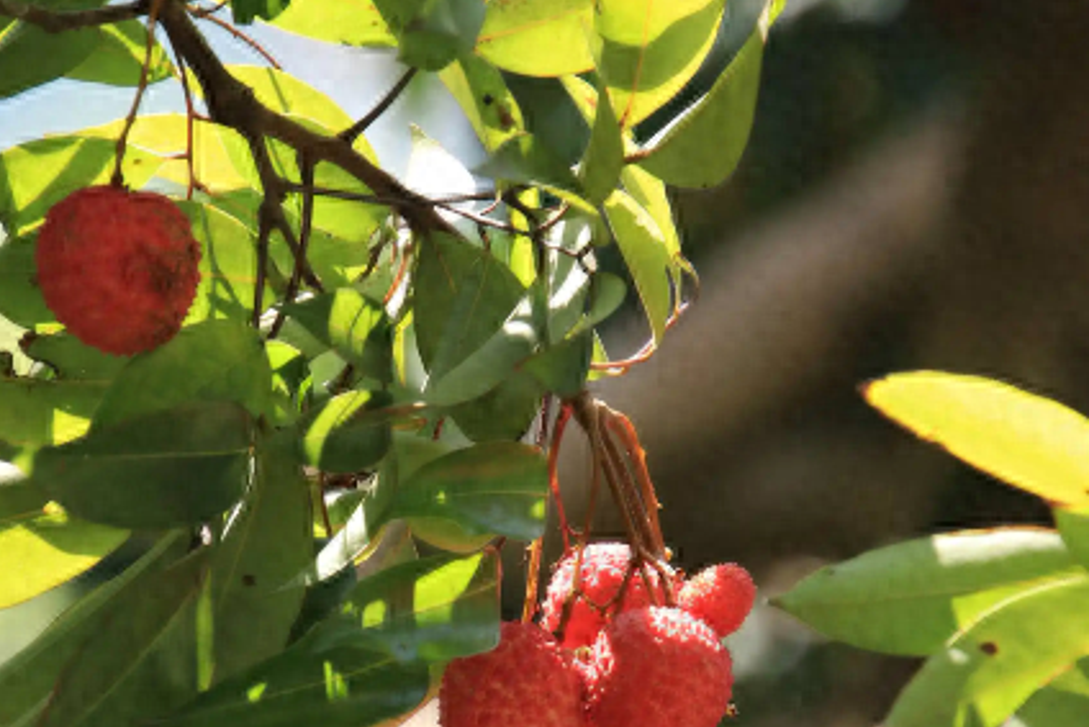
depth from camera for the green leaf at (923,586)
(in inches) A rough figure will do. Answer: Roughly 23 in
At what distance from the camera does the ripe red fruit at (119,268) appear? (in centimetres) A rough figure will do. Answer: Roughly 53 cm
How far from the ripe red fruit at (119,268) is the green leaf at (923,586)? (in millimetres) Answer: Roughly 185 mm
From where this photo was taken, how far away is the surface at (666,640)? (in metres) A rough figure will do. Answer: Roughly 0.56 m
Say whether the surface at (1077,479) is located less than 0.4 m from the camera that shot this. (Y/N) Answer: N
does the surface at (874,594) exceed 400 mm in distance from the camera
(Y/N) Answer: Y
